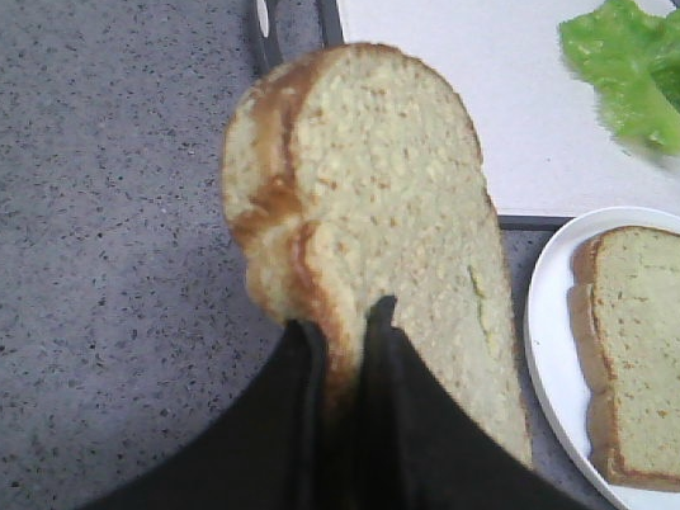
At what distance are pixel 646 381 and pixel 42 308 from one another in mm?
280

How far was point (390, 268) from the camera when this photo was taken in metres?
0.134

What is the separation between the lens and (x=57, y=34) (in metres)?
0.334

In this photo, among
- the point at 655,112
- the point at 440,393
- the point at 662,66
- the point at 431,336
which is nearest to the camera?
the point at 440,393

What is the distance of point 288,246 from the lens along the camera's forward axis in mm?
118

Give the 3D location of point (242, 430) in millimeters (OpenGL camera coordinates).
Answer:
(-12, -22, -81)

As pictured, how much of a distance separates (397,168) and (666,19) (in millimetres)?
430

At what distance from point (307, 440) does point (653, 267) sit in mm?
317

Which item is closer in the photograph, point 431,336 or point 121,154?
point 431,336

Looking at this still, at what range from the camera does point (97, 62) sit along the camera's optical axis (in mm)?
333

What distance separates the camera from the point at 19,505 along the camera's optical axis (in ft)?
0.758

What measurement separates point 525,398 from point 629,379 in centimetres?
5.1

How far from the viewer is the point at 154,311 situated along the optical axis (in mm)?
278

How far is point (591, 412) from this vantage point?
307 millimetres

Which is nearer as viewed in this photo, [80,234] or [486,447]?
[486,447]

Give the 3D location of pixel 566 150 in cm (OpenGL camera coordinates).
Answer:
(14.5, 6.7, -39.6)

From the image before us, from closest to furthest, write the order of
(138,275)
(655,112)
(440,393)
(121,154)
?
(440,393), (138,275), (121,154), (655,112)

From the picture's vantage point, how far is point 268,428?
0.266 ft

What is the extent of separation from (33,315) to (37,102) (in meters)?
0.114

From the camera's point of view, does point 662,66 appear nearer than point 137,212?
No

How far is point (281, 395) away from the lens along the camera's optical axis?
0.300 ft

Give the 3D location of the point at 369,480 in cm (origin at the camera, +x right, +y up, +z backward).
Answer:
(0.5, -3.6, -10.2)

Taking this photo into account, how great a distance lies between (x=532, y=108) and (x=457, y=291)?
0.950 ft
